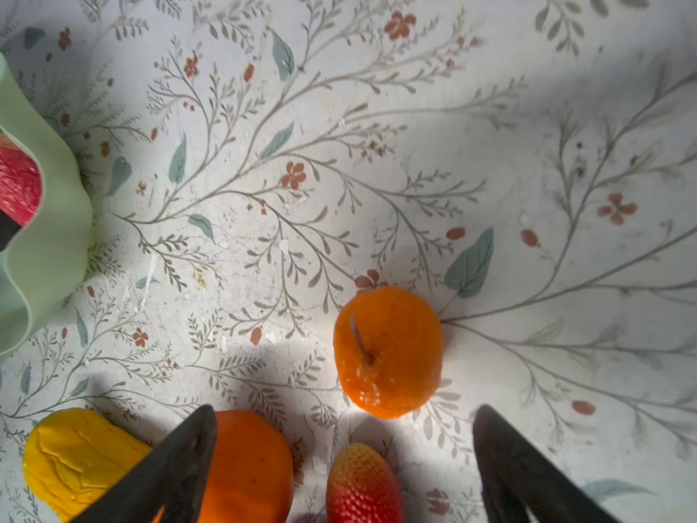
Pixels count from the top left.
Which way, rightward or leftward in the camera's view, must the yellow squash seen at (80, 453) be slid to knock into the red strawberry seen at (362, 491)?
Answer:
rightward
Which direction, right or left, must x grow across the image so that the red strawberry seen at (362, 491) gets a smaller x than the yellow squash seen at (80, 453)?
Answer:
left
If the pale green fruit bowl seen at (5, 291) must end up exactly halfway across the photo, which way does it travel, left or right?
Answer:
right
Sorting detections by x ascending, would the pale green fruit bowl seen at (5, 291) come after or before an object sitting exactly at the image centre?
Answer:
before
